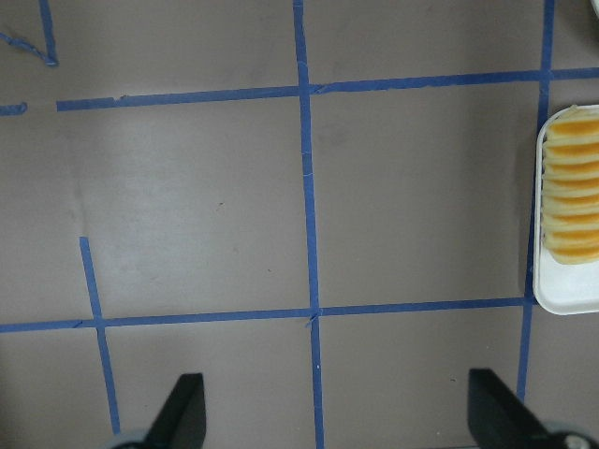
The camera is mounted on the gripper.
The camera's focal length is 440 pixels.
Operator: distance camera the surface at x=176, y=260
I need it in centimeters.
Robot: approximately 47.7 centimeters
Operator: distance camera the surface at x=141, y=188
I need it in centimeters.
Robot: approximately 45.7 centimeters
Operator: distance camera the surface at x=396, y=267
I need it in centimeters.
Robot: approximately 47.7 centimeters
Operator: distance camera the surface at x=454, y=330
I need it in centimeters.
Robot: approximately 49.5 centimeters
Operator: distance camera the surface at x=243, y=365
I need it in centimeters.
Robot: approximately 50.7 centimeters
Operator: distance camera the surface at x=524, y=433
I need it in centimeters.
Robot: approximately 10.9 centimeters
